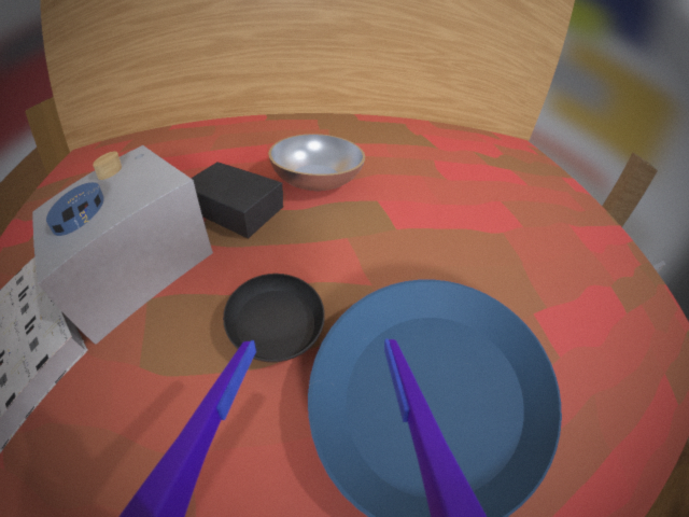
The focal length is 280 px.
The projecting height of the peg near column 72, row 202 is 1 cm.
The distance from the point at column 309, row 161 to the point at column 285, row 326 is 24 cm.
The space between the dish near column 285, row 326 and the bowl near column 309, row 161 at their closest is 12 cm.
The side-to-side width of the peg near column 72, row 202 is 5 cm.
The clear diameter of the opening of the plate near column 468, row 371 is 18 cm.
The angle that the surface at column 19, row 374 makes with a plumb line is 90°.
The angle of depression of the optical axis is 46°.
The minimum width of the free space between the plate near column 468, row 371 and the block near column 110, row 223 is 14 cm.
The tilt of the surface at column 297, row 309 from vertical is 90°.
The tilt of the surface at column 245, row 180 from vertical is 90°.
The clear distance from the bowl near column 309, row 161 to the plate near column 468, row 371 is 13 cm.
